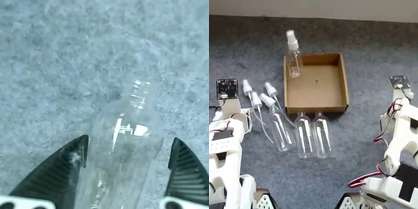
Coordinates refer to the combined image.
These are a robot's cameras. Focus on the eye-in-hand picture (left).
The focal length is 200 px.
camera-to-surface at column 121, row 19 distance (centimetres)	11.8
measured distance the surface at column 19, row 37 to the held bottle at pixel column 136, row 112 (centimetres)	8.7
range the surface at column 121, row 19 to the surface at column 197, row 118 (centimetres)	8.4
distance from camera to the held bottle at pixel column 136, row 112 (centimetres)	13.0
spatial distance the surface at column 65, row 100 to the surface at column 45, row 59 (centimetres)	2.9
